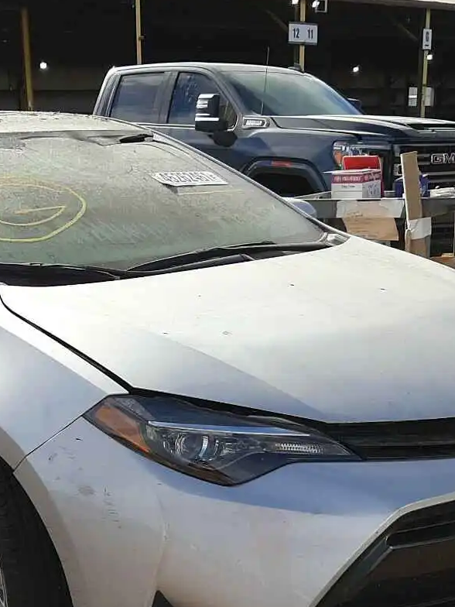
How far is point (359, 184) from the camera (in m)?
6.348
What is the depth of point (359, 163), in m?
6.605
